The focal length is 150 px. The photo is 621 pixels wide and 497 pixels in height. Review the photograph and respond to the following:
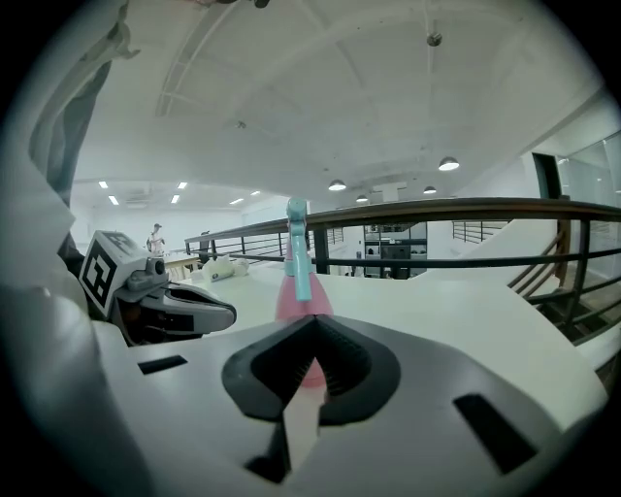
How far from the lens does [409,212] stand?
1.572 ft

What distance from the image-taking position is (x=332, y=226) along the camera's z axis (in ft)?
2.238

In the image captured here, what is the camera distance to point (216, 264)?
1.965 ft

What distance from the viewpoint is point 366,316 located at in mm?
282

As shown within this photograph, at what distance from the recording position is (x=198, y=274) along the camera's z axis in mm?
607

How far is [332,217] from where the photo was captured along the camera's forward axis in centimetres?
65.8

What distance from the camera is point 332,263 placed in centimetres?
70.2

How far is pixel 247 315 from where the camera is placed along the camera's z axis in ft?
1.026

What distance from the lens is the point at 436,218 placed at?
1.438ft
